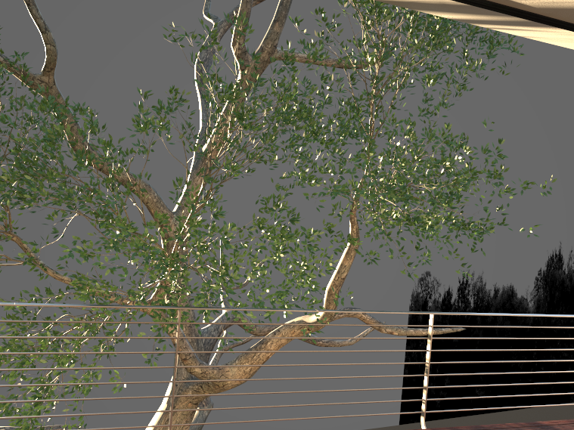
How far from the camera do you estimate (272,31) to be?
36.6 feet

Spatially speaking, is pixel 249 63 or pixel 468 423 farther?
pixel 468 423

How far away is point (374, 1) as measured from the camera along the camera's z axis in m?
7.30

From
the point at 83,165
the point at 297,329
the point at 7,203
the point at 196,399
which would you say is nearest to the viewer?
the point at 7,203

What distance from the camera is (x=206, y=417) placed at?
49.2ft

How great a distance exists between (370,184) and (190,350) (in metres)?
5.15

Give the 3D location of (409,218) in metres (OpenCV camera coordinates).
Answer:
(1.29, 0.04, 6.96)

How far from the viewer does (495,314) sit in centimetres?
452

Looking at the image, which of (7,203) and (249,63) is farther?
(249,63)

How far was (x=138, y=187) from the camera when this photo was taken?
37.7 ft

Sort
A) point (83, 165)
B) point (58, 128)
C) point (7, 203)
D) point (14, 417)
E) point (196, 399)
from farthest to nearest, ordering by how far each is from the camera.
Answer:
point (196, 399)
point (83, 165)
point (7, 203)
point (58, 128)
point (14, 417)

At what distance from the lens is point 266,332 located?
13.7 m

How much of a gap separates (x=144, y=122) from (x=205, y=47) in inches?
41.5

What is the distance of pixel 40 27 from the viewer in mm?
9766

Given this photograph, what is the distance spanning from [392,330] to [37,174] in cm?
668

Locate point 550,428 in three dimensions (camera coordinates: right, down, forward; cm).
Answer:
(183, 149, 446)

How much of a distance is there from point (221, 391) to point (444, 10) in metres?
8.74

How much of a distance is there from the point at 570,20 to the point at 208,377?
8.57m

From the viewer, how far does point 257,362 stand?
10.9 m

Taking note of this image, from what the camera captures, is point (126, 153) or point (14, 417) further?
point (126, 153)

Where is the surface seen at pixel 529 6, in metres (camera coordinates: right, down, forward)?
(1.18, -1.02, 3.16)

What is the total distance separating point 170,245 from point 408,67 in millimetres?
5971

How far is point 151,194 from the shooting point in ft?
38.3
